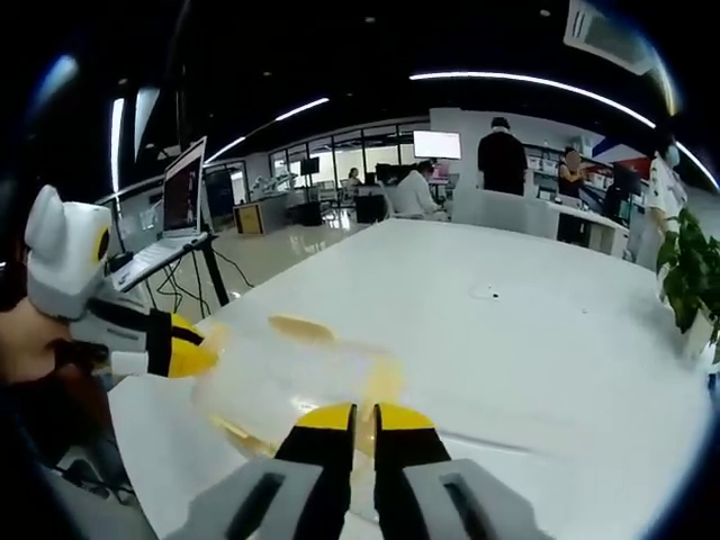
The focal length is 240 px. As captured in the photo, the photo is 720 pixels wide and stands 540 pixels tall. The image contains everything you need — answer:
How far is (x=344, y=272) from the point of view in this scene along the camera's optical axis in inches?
21.82

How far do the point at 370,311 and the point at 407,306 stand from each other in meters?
0.07

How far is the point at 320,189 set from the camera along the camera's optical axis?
461.6 cm

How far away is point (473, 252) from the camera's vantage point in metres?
0.62

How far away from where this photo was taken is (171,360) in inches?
4.92

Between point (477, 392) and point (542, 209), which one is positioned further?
point (542, 209)

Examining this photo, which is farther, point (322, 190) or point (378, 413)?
point (322, 190)

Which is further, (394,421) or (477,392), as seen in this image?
(477,392)

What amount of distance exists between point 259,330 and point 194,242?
10.98 inches

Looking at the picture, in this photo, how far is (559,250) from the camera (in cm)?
62.6

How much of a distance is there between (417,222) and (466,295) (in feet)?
2.14

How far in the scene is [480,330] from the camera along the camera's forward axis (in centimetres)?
32.3

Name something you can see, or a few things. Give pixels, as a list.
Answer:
- yellow latch (380, 388)

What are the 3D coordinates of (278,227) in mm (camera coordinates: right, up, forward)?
(-1599, 1169, 4244)

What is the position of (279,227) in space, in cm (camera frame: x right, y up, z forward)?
(-158.3, 117.3, 426.4)

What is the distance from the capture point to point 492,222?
2.793 ft

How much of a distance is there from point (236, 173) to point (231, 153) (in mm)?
561

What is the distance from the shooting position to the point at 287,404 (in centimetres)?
21.9
